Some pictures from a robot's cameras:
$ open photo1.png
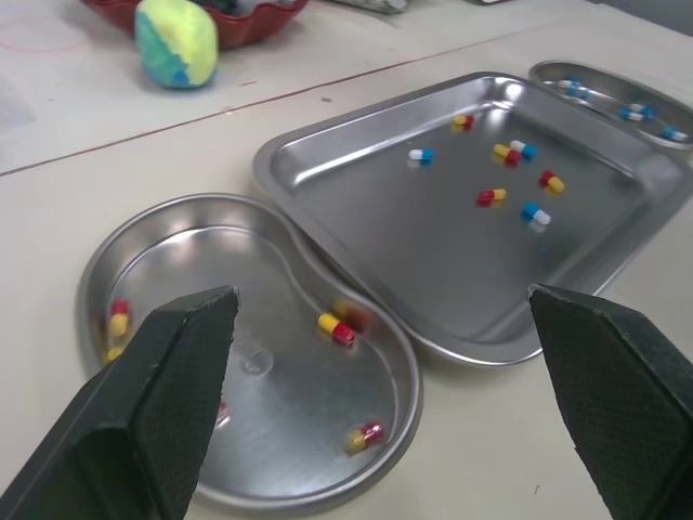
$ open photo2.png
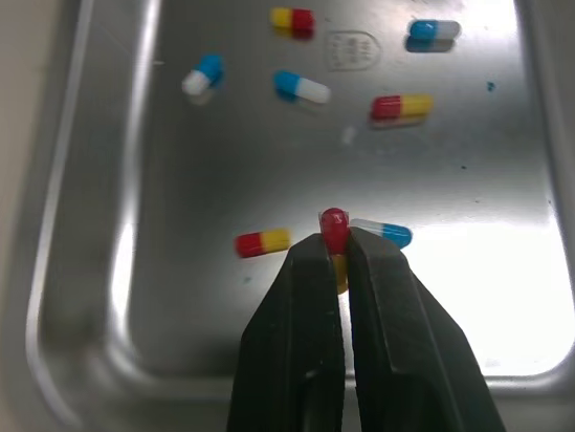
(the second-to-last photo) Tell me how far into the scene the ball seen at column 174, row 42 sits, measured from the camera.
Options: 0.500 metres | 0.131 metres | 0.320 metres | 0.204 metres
0.320 metres
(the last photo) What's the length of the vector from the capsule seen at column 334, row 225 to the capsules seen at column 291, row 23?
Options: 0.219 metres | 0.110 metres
0.110 metres
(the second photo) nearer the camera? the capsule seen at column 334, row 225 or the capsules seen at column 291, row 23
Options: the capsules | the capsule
the capsule
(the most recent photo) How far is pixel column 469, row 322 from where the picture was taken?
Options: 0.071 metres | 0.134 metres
0.134 metres
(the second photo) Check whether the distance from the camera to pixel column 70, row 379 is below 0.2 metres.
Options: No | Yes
Yes
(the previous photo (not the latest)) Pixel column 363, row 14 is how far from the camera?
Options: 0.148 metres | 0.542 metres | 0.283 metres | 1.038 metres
0.542 metres
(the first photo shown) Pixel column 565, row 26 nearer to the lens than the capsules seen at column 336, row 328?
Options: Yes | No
No
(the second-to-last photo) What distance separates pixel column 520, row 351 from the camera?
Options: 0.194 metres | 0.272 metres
0.194 metres
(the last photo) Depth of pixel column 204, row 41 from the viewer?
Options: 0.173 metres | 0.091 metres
0.173 metres
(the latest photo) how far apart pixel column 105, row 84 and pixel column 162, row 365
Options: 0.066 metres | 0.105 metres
0.105 metres
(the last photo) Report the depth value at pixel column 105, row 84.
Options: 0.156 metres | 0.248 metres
0.156 metres
